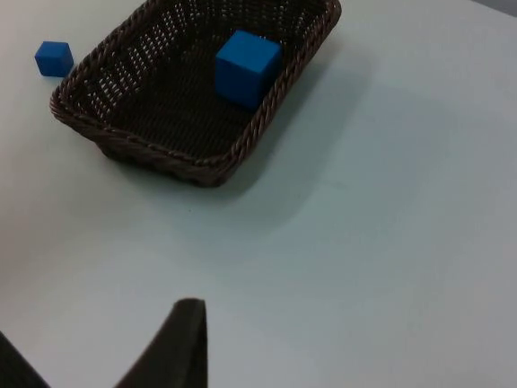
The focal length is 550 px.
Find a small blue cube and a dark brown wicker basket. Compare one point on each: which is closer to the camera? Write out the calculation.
Small blue cube: pixel (53, 57), depth ≈ 59.8 cm
Dark brown wicker basket: pixel (159, 157), depth ≈ 45.0 cm
Depths: 45.0 < 59.8
Closer: dark brown wicker basket
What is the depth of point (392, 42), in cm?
64.7
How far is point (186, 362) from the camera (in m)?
0.088
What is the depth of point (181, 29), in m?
0.624
